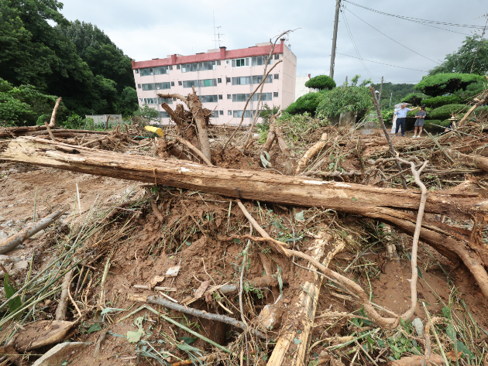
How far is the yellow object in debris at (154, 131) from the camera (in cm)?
254.9
